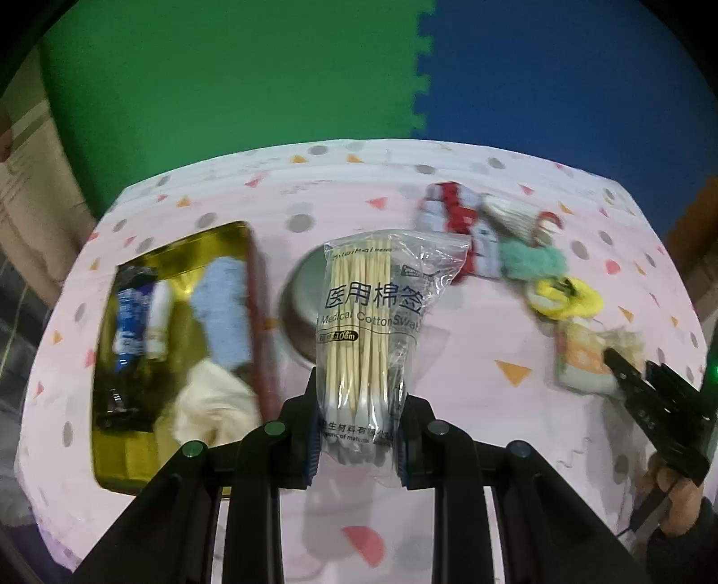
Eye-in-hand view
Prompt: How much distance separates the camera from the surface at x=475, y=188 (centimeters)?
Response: Approximately 34 cm

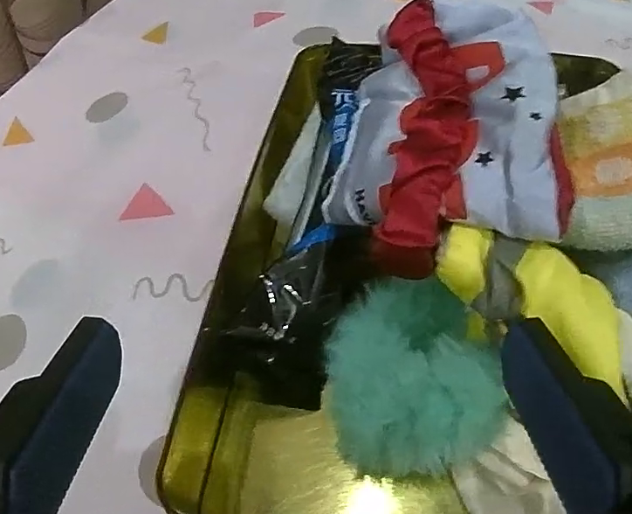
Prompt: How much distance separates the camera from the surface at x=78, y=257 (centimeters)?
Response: Approximately 26 cm

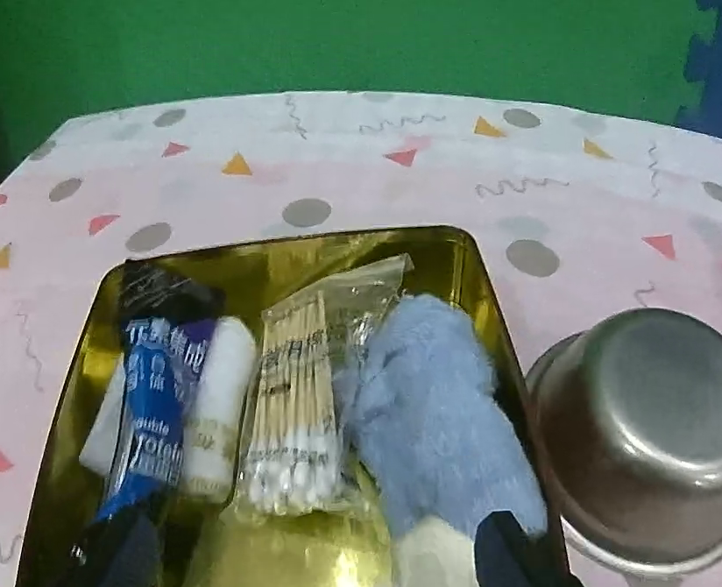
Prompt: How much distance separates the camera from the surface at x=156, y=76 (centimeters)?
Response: Approximately 50 cm

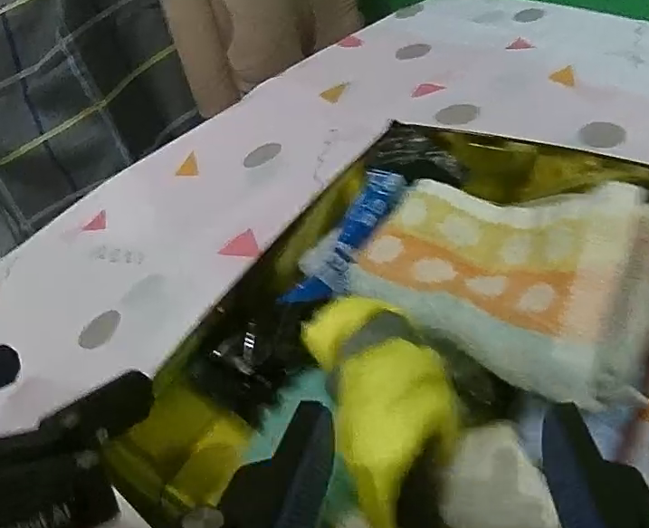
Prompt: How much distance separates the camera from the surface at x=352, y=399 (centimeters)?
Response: Approximately 16 cm

